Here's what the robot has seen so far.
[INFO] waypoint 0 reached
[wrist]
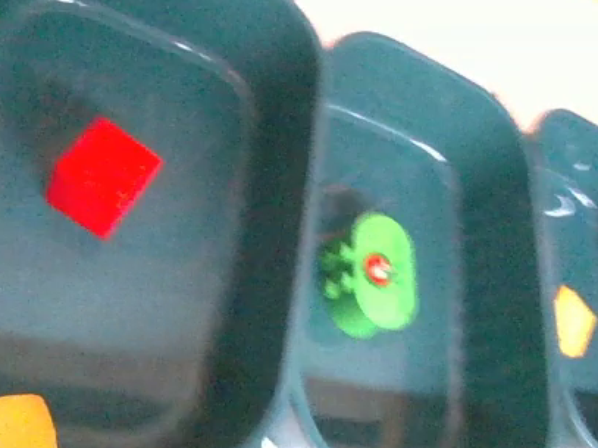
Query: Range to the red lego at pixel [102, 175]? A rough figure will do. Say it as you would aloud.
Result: Twenty-four centimetres
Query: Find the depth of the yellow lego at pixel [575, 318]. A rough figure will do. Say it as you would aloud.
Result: Forty-one centimetres
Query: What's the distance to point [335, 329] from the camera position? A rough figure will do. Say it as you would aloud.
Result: Thirty-two centimetres
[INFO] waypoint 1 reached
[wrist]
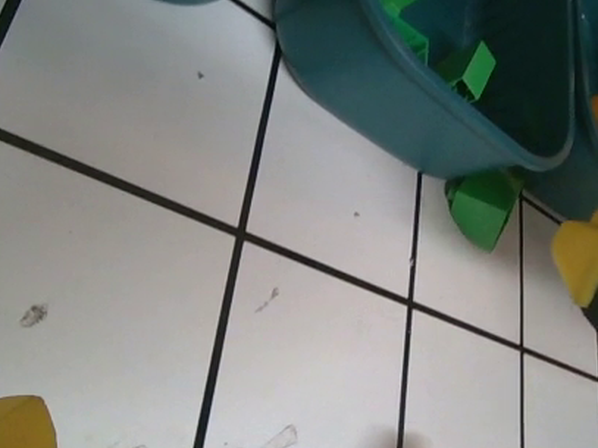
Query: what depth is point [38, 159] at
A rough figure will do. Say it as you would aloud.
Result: Eighteen centimetres
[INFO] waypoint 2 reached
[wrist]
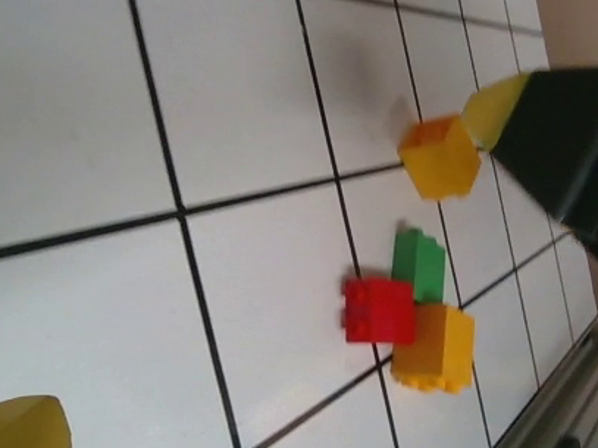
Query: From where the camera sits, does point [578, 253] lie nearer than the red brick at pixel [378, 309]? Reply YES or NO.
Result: NO
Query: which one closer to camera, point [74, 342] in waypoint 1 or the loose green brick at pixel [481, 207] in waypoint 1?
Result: Point [74, 342] in waypoint 1
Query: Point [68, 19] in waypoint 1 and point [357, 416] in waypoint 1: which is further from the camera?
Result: Point [357, 416] in waypoint 1
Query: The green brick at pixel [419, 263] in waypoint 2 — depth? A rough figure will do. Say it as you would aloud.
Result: Thirty-two centimetres
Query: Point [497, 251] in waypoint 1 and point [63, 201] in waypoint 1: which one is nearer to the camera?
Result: Point [63, 201] in waypoint 1
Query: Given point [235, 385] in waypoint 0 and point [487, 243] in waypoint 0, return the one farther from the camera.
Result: Point [487, 243] in waypoint 0
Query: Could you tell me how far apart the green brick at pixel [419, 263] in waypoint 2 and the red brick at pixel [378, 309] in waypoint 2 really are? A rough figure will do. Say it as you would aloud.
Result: Five centimetres
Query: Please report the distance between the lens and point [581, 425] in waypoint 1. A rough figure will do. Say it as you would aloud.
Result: Thirty-six centimetres
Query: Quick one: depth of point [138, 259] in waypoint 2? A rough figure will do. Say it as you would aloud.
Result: Twenty-one centimetres
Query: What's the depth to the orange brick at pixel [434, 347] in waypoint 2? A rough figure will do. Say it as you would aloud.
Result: Thirty centimetres
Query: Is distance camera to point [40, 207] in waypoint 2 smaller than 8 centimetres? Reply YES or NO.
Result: NO
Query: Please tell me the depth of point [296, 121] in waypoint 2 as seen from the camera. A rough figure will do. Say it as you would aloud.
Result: Twenty-eight centimetres
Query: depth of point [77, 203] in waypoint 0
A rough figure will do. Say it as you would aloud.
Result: Twenty-six centimetres
